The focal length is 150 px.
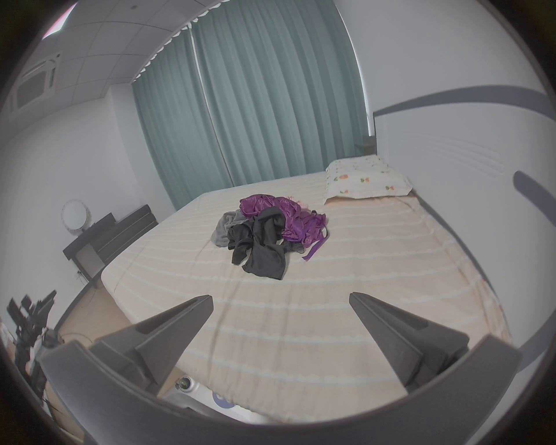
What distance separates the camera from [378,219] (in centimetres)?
50.7

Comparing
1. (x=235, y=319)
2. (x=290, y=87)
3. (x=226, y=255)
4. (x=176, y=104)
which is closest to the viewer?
(x=235, y=319)

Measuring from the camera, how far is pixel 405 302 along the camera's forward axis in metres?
0.241

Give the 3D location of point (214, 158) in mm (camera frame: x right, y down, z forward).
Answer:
(-850, -861, 1843)

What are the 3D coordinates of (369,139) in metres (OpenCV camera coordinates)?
(0.837, -0.757, 1.121)

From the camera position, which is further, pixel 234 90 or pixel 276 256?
pixel 234 90

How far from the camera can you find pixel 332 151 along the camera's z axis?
145.3 cm

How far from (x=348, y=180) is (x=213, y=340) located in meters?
0.821

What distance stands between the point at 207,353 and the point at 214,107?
7.077 ft

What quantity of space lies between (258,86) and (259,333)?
1920 millimetres

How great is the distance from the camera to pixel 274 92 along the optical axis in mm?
1235

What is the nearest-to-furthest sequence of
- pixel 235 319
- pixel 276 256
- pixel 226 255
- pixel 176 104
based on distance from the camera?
1. pixel 235 319
2. pixel 276 256
3. pixel 226 255
4. pixel 176 104

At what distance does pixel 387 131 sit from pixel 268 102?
1.190 metres

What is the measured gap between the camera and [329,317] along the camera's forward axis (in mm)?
279

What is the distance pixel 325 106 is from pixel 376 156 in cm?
73.1

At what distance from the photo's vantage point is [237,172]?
1.861 m

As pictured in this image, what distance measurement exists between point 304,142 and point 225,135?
964 mm

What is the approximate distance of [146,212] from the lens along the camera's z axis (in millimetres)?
2143

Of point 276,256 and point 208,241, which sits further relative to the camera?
point 208,241

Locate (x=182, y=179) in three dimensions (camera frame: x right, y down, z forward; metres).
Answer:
(-1.597, -0.731, 2.209)

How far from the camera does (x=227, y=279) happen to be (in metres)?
0.454

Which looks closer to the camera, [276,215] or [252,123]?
[276,215]

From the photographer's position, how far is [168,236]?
0.885 meters
